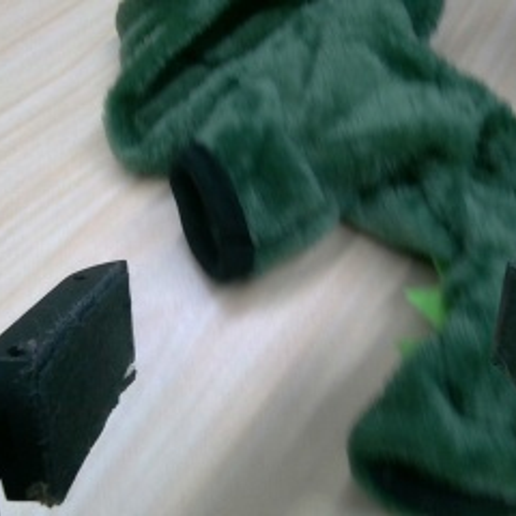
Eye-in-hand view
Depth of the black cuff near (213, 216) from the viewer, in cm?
approx. 15.7 centimetres

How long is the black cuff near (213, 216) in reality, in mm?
approx. 49 millimetres

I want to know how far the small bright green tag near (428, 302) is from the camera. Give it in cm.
approx. 17.3 centimetres

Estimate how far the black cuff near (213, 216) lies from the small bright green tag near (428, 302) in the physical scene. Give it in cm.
approx. 8.5 centimetres

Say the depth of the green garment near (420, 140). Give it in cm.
approx. 16.9 centimetres

